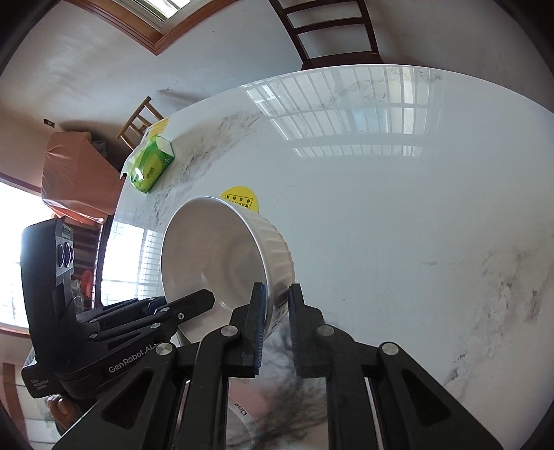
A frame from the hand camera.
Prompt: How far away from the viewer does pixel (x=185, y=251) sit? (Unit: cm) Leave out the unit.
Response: 16.6

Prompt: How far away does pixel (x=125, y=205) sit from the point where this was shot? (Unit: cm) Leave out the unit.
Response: 57.3

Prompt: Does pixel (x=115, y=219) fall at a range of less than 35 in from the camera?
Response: yes

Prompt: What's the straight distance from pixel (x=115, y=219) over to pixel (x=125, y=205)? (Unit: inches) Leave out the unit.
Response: 4.0

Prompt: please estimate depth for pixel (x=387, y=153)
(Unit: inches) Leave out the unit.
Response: 9.3

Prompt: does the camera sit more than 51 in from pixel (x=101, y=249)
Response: yes

